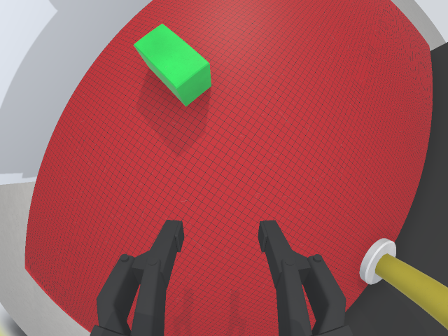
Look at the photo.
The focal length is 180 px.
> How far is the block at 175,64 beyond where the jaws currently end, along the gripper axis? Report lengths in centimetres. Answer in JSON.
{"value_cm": 8.8}
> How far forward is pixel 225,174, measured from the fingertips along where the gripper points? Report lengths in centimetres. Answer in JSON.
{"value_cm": 11.1}
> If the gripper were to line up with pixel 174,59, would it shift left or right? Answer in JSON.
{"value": "left"}
